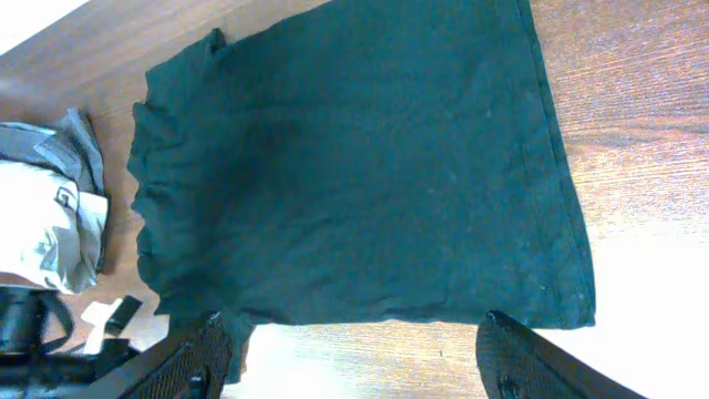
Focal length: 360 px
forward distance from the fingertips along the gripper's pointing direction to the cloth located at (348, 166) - 30.6 centimetres
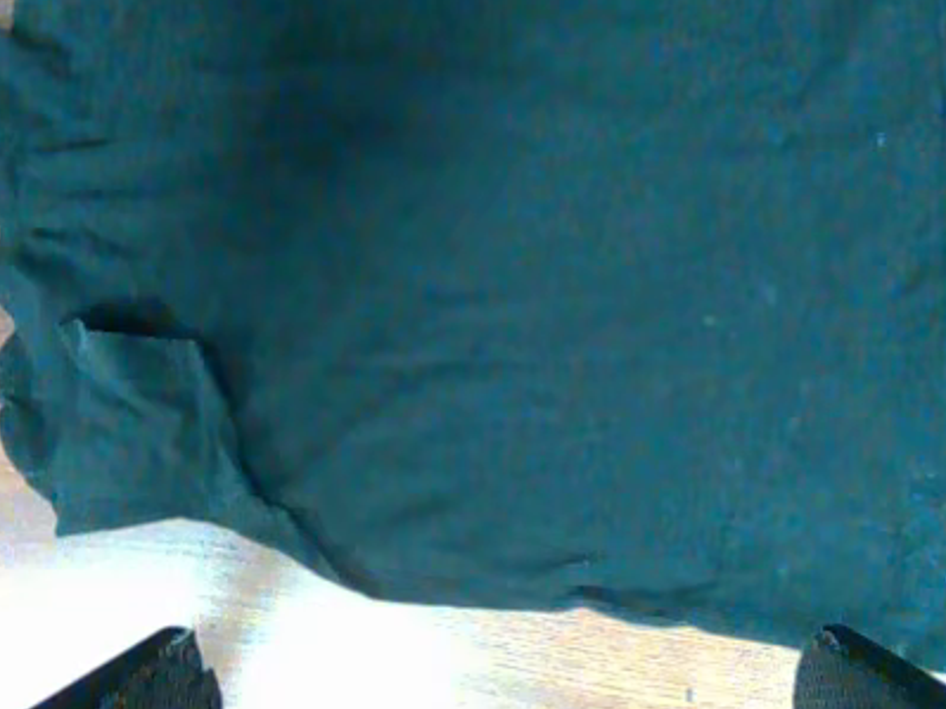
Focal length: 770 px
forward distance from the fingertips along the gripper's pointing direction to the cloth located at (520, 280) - 26.4 centimetres
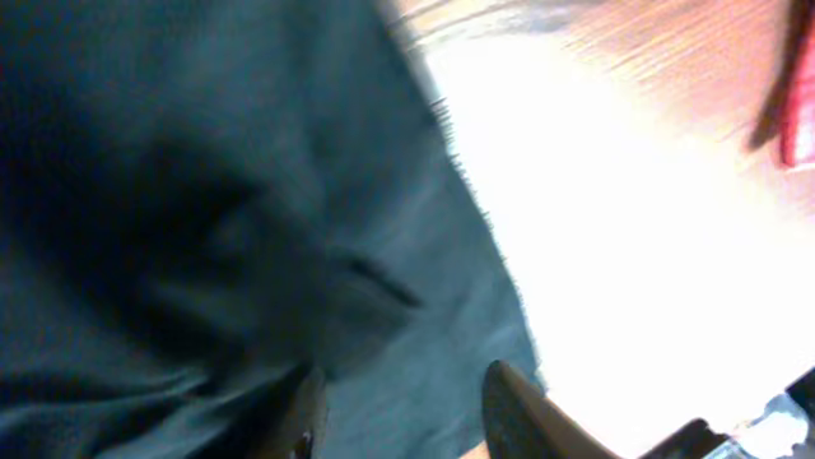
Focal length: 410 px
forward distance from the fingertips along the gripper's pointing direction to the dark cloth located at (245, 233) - 2.6 centimetres
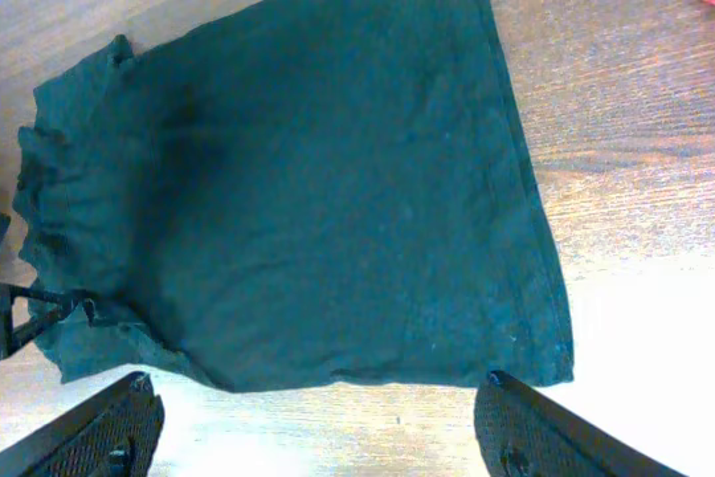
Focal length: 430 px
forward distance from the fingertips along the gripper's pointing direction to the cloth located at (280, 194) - 30.8 centimetres
